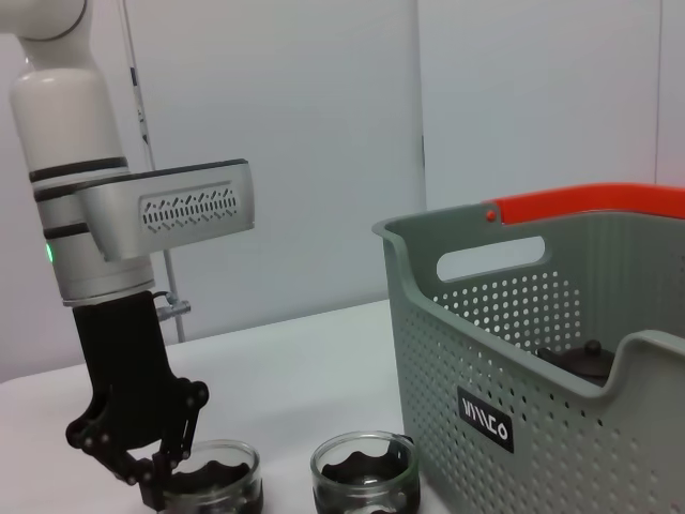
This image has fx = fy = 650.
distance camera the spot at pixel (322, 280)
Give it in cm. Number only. 93.2
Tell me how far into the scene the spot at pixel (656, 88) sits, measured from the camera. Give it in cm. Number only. 56.9
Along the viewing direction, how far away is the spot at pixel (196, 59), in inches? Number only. 31.5
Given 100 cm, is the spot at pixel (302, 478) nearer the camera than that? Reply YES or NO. YES
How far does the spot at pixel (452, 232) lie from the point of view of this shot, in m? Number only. 0.556
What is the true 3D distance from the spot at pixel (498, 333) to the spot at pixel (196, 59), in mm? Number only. 497
